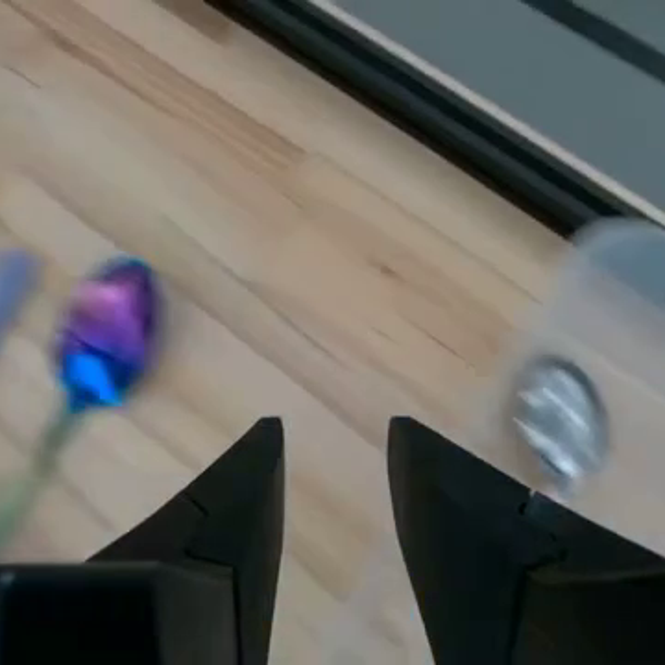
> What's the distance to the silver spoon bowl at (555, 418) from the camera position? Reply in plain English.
The silver spoon bowl at (555, 418) lies at roughly 24.8 centimeters from the camera.
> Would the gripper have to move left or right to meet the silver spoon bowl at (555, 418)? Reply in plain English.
To bring the tool in line with the silver spoon bowl at (555, 418), nudge it right.
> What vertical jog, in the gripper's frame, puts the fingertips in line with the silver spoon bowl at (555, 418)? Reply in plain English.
The up/down move of the end effector in its own frame that lines it up with the silver spoon bowl at (555, 418) is 6.3 centimeters down.
